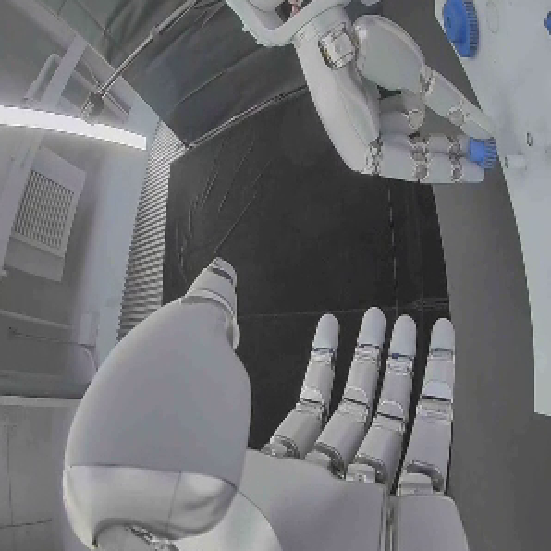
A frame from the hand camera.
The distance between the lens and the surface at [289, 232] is 0.91 meters.
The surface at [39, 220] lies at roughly 1.52 meters from the camera.
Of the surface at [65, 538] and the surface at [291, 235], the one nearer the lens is the surface at [291, 235].
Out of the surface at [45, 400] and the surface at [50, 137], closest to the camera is the surface at [45, 400].
